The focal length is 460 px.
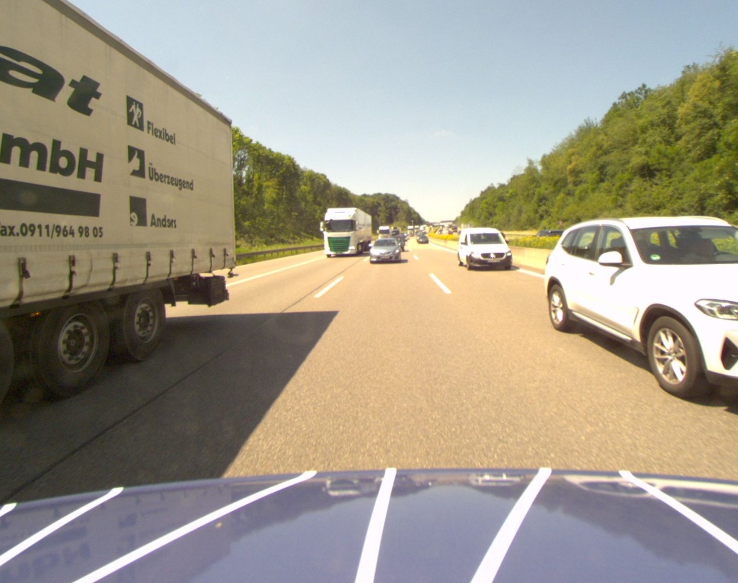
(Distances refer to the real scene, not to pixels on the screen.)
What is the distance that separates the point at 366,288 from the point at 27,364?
10440mm

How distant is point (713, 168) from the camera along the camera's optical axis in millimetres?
47272

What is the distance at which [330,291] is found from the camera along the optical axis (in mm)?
14105

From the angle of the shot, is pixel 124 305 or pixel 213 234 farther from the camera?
pixel 213 234

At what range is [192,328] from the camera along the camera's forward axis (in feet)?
30.0

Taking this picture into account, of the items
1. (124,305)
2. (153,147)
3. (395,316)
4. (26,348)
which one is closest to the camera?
(26,348)

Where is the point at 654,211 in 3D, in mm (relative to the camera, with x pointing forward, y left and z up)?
(59865, -39060, 10993)

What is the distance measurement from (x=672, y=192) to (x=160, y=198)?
63.2m

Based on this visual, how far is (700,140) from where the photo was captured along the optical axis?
5431 cm

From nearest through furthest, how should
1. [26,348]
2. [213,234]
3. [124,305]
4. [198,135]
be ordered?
[26,348]
[124,305]
[198,135]
[213,234]

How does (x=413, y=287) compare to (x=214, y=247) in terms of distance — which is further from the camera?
(x=413, y=287)

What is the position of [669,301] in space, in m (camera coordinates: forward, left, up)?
(4.67, -3.14, -0.09)

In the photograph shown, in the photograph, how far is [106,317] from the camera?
18.8 ft

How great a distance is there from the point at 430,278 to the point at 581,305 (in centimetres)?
1095

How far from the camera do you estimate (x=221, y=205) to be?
28.2 feet

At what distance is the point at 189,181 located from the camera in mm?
7232

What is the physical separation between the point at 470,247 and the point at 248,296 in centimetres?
1045

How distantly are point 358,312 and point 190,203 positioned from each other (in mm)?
4281

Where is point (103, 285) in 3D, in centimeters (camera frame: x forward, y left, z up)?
(520, 293, 8)

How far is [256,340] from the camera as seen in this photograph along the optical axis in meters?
7.79

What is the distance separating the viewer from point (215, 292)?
8348mm

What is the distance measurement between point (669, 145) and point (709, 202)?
20.4 meters

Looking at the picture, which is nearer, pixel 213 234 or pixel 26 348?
pixel 26 348
